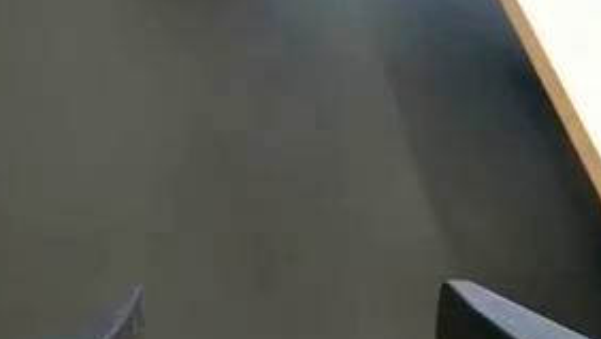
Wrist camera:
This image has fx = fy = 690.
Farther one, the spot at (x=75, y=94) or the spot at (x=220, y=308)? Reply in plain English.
The spot at (x=75, y=94) is the more distant one.
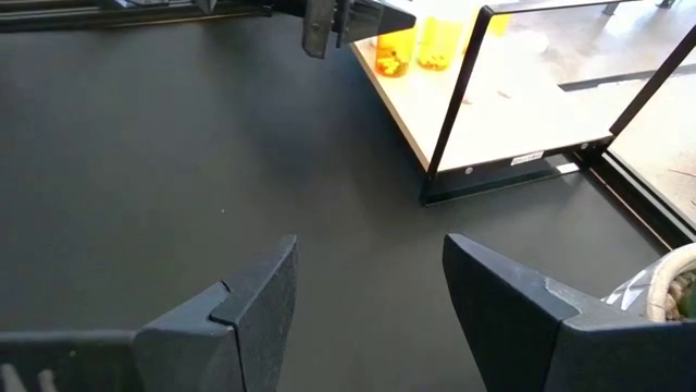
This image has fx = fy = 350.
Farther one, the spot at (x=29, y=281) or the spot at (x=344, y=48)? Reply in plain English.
The spot at (x=344, y=48) is the more distant one.
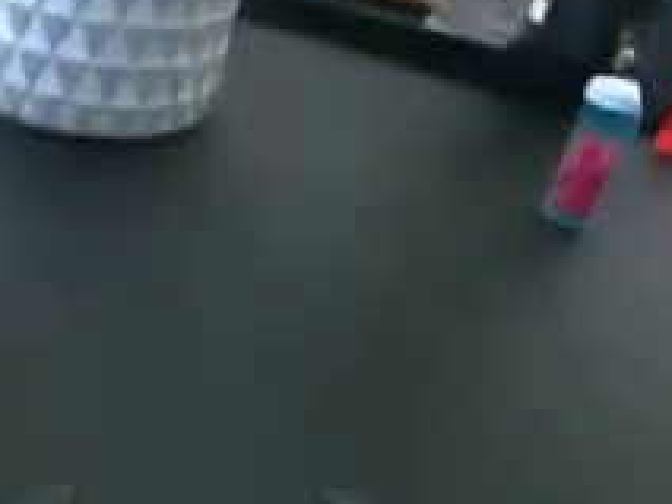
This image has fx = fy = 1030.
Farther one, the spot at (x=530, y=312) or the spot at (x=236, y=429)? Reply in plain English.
The spot at (x=530, y=312) is the more distant one.
